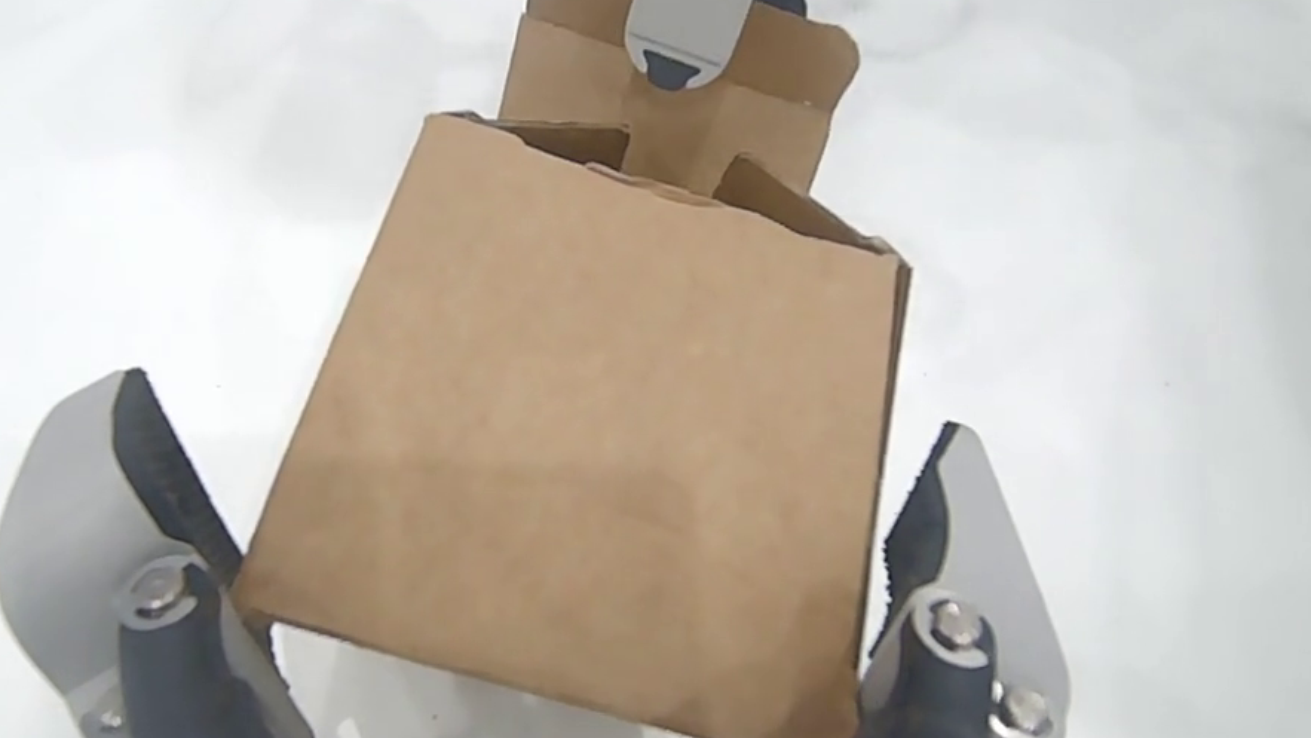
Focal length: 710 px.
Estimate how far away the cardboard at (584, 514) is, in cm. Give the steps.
Physical size ≈ 7.6 cm
Opposite edges: (537, 692), (672, 186)
Size in pixels = sqrt((672 - 537)^2 + (692 - 186)^2) = 524 px
Distance = focal length * physical size / size in pixels = 710 * 7.6 / 524 = 10.3 cm
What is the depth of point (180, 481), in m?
0.100
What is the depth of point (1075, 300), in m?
0.219
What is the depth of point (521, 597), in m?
0.087
